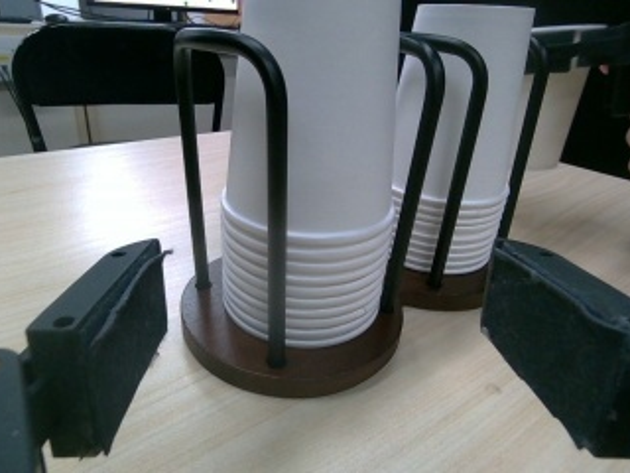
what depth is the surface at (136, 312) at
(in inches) 3.1 inches.
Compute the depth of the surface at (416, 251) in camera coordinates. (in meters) 0.239 meters.
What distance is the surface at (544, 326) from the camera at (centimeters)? 8.1 centimeters.
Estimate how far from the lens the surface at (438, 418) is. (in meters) 0.169 meters.
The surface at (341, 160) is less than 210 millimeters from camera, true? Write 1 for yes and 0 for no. 1
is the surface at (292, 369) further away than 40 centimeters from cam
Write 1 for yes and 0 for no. 0
